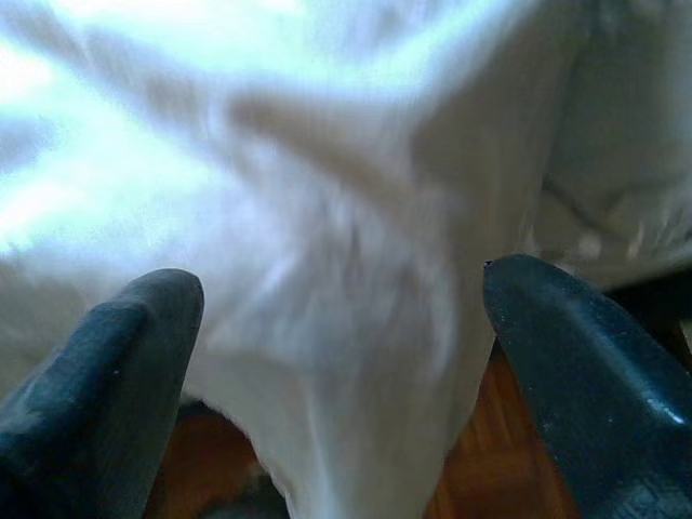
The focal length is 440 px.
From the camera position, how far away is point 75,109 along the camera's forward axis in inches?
4.86

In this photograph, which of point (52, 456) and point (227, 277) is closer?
point (52, 456)

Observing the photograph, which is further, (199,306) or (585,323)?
(199,306)

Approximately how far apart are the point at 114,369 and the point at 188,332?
0.114ft

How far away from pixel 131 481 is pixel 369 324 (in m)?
0.075

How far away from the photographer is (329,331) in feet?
0.414

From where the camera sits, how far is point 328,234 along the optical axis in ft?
0.393

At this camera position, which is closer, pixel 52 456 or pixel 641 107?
pixel 52 456

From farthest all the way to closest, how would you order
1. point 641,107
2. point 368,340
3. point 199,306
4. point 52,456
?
1. point 641,107
2. point 368,340
3. point 199,306
4. point 52,456

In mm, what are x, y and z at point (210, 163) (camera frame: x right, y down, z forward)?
(-38, -25, 118)

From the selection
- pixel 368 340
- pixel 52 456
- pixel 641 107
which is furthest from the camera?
pixel 641 107

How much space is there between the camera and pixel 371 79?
4.47 inches

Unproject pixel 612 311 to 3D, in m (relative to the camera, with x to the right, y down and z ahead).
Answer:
(0.040, 0.009, 0.066)

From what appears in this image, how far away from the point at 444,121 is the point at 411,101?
0.46 inches

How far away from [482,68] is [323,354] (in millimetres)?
93

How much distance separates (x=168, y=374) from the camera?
82 millimetres

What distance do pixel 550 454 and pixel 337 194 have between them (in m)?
0.077

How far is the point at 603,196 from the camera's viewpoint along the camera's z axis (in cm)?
27.0

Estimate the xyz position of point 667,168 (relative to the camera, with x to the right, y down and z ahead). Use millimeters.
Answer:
(201, -55, 272)

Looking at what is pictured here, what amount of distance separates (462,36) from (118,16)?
96 millimetres

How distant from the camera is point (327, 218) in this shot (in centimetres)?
11.9

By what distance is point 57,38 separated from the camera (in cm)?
12.4

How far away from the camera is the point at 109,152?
0.122 meters
